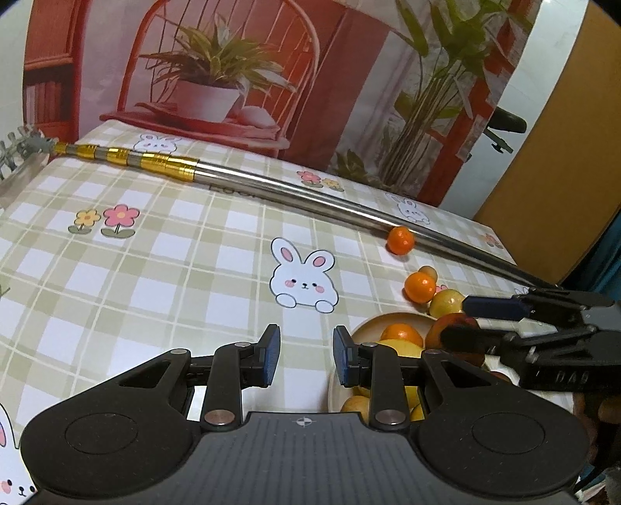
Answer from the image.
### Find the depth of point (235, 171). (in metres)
0.325

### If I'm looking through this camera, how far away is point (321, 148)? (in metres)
0.630

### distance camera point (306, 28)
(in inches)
16.6

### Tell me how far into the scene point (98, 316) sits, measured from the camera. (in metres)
0.172

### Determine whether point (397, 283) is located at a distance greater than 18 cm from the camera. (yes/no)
Yes

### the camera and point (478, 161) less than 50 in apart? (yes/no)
Yes

